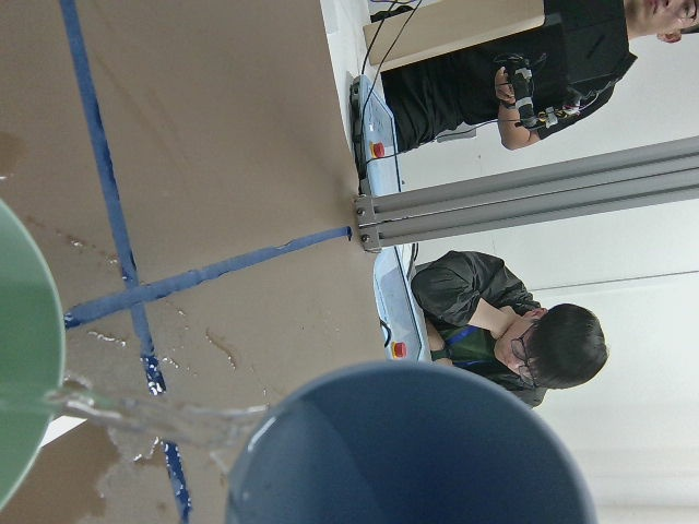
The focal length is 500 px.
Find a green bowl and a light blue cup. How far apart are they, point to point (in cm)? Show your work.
Green bowl: pixel (33, 335), depth ≈ 17.3 cm
Light blue cup: pixel (397, 442), depth ≈ 18.3 cm
Gap in the image plane ≈ 13.2 cm
Depth gap = 18.3 − 17.3 = 1.0 cm
Distance = √(gap in the image plane² + depth gap²) = √(13.2² + 1.0²) = 13.2 cm
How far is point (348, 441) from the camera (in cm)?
18.3
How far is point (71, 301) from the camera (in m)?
0.232
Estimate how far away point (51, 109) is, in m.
0.236
